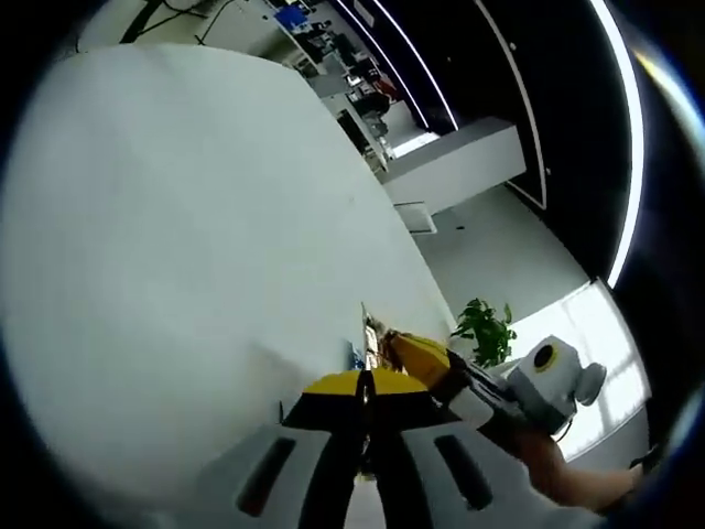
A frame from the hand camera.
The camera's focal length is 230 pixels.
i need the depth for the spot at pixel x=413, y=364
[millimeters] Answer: 156 mm
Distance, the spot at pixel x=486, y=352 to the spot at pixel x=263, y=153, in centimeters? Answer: 106.2 cm
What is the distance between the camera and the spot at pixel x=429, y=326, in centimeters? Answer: 68.5 cm
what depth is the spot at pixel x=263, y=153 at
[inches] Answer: 10.1 in
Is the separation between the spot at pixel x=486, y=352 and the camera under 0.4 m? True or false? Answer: false
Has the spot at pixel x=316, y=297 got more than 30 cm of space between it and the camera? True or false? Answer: false
